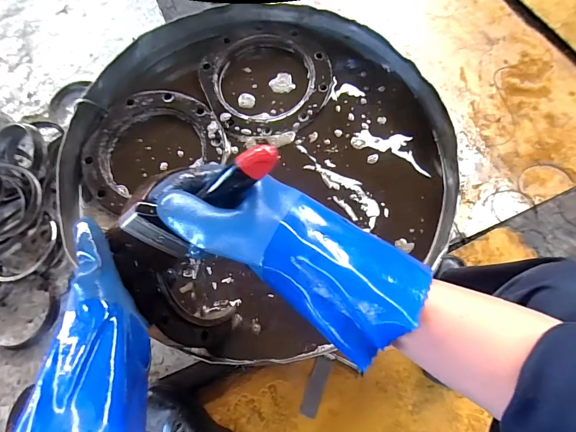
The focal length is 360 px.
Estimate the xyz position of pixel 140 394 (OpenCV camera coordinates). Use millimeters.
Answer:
(-132, 159, 315)

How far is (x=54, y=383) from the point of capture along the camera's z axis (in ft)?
0.88

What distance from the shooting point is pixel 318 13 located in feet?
2.00

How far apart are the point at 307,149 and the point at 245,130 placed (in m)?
0.11

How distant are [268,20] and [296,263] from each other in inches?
20.95

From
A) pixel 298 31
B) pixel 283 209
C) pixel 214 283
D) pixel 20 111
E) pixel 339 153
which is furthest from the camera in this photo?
pixel 20 111

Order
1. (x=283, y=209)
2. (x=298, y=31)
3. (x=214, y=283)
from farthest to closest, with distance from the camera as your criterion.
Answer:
1. (x=298, y=31)
2. (x=214, y=283)
3. (x=283, y=209)

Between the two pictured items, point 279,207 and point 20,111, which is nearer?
point 279,207

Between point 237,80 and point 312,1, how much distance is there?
2.363 ft

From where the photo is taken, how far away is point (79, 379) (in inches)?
10.88

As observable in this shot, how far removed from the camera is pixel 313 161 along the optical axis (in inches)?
21.73

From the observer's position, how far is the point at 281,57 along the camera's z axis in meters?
0.63

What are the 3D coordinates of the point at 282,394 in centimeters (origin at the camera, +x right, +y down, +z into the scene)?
(-1.4, 37.9, 76.1)

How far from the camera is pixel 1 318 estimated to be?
83.2cm

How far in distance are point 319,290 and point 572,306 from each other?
9.78 inches

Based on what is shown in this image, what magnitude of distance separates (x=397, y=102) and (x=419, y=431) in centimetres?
63.5

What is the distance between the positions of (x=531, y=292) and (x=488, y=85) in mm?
857

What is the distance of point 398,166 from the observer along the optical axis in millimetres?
554

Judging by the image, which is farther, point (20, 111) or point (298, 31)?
point (20, 111)

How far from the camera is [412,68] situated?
1.835ft

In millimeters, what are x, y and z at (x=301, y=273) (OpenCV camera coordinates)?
(10, 44, 276)

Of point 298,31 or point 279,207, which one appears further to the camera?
point 298,31

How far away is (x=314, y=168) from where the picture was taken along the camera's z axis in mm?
548
